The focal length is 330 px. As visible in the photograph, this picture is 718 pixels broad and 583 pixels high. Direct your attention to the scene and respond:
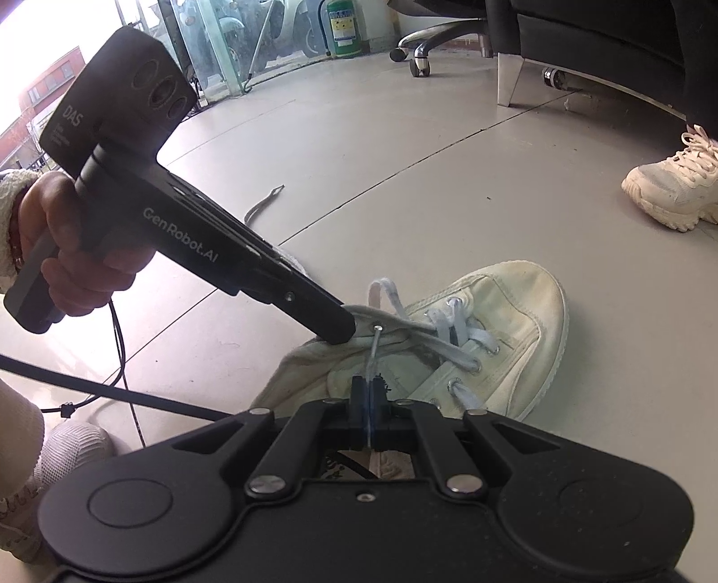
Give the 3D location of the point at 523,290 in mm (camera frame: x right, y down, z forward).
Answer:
(108, -12, 210)

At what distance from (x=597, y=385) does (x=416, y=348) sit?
0.135m

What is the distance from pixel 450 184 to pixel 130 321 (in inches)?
16.25

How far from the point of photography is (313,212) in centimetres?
37.5

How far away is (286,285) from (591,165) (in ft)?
1.492

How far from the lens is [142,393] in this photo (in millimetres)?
251

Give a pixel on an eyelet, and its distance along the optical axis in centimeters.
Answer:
[377, 328], 17.2 centimeters

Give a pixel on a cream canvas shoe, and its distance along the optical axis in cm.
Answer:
(507, 323), 19.8 cm

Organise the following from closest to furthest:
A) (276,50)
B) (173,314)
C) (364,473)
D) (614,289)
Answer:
1. (364,473)
2. (614,289)
3. (173,314)
4. (276,50)

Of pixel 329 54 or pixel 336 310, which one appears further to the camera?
pixel 329 54

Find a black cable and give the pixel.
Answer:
(112, 390)

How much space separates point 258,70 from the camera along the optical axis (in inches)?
48.44

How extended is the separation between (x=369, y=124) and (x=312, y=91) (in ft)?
1.635

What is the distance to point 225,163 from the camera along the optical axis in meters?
0.576

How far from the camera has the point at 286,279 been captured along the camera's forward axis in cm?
14.6

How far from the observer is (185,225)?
0.346 ft

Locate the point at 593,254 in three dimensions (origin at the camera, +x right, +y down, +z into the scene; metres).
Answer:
(0.214, -0.050, 0.258)

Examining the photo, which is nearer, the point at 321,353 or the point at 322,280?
the point at 321,353

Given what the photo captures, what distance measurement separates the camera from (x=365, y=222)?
1.123ft

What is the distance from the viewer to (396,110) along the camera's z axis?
58.3 centimetres
